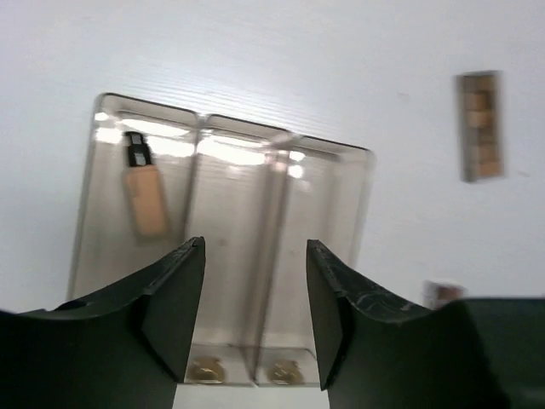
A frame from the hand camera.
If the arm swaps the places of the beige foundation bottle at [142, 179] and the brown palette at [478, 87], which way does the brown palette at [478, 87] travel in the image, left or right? left
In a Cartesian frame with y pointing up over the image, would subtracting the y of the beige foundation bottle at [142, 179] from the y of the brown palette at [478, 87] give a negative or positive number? positive
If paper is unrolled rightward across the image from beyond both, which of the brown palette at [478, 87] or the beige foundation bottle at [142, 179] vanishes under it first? the beige foundation bottle
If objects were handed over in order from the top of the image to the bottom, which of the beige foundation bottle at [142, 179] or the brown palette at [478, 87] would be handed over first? the brown palette
